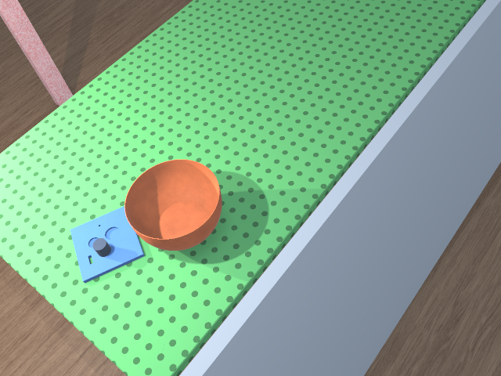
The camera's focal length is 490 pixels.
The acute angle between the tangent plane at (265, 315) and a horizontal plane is 90°.
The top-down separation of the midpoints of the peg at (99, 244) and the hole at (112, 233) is 0.047 m.
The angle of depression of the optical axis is 53°.
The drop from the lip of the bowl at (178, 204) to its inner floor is 0.105 m.
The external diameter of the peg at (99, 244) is 0.031 m.
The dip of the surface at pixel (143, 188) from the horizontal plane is 82°.
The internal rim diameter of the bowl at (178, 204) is 0.206 m.
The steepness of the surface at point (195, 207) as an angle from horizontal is 0°.
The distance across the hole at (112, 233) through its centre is 0.035 m.
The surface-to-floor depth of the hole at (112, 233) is 0.005 m.
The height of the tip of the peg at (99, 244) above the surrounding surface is 0.031 m.
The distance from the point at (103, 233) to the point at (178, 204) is 0.184 m.
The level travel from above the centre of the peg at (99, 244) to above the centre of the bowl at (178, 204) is 0.189 m.
